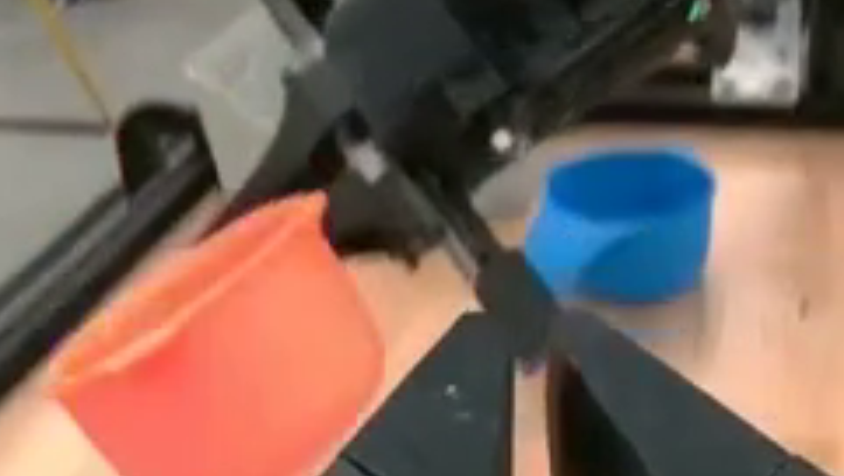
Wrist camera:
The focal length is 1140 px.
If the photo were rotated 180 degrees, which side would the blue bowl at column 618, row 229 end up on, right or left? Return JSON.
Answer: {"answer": "left"}
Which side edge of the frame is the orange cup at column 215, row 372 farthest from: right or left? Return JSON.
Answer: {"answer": "right"}
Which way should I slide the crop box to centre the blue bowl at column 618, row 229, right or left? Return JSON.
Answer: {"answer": "right"}
